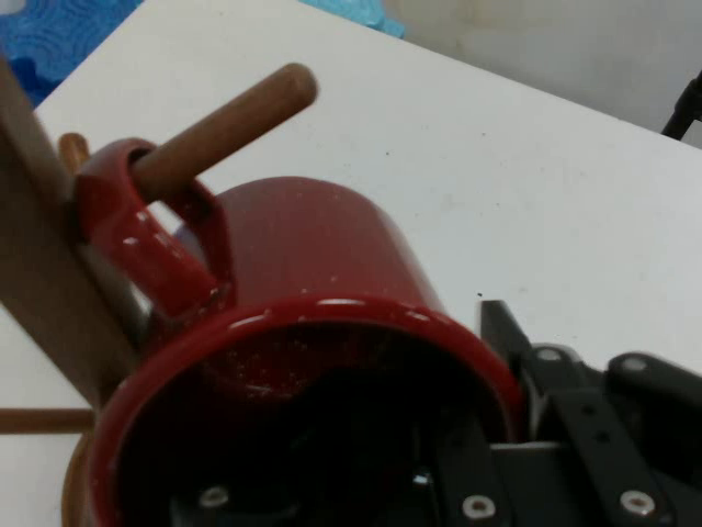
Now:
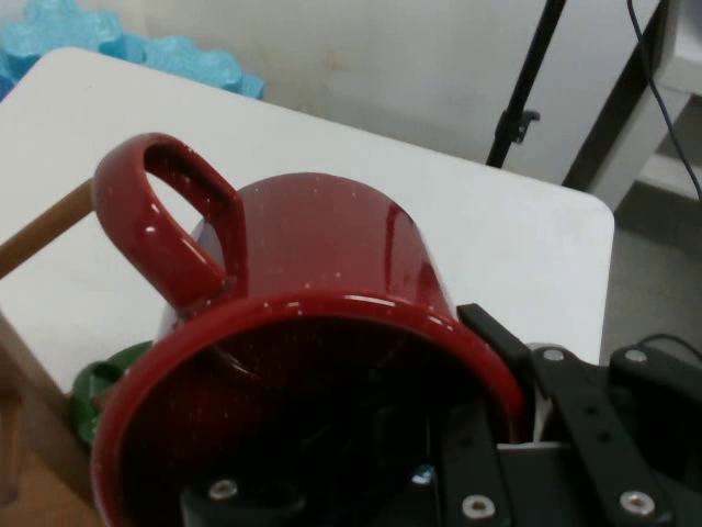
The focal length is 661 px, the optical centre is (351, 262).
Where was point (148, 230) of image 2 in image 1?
moved
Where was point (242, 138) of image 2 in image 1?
[387, 86]
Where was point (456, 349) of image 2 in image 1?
moved
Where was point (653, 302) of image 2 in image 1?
out of view
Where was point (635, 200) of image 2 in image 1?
out of view
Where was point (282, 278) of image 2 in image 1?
moved
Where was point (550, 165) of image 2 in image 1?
out of view
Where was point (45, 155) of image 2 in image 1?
[166, 87]
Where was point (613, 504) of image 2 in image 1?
on the gripper
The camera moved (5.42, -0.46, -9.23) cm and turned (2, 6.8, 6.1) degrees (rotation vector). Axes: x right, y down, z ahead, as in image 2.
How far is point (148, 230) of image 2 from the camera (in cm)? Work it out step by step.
Same point in image 1: it moved, so can't triangulate
Estimated depth ≈ 12.8 cm
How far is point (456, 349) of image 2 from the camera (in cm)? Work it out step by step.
Same point in image 1: it moved, so can't triangulate
Estimated depth ≈ 13.2 cm
